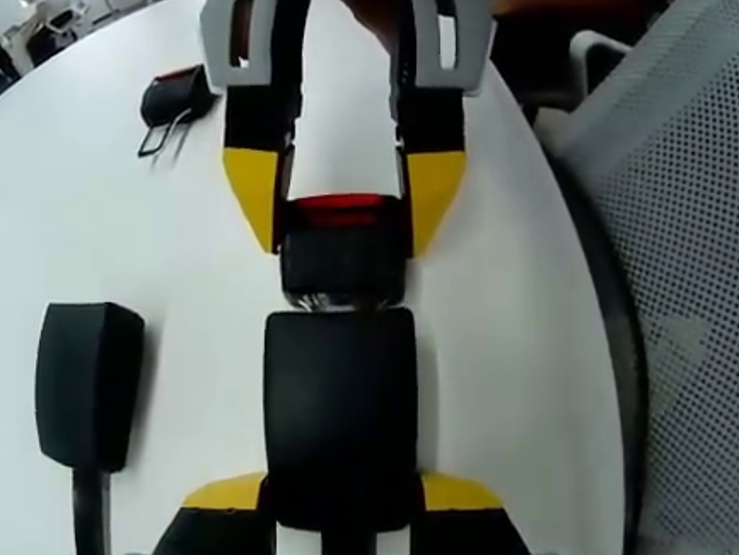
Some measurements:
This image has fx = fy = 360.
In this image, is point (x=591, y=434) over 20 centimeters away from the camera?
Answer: no
